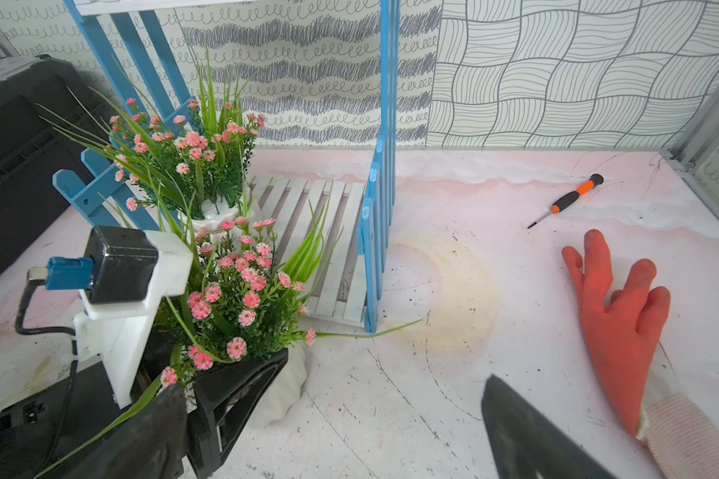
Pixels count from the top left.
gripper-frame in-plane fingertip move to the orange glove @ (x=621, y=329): 10.4 inches to the right, then 4.5 inches down.
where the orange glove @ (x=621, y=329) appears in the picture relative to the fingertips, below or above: Above.
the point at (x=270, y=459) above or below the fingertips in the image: Below.
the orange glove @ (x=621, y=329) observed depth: 10.8 inches.
